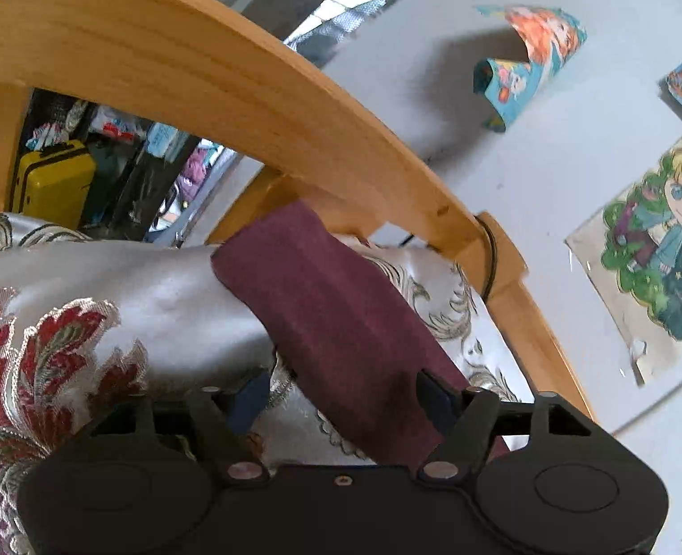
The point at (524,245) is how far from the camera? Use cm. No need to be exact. ~46 centimetres
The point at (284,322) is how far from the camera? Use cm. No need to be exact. ~15 centimetres
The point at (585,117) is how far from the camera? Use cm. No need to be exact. ~40 centimetres
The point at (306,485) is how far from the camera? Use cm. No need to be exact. ~5 centimetres
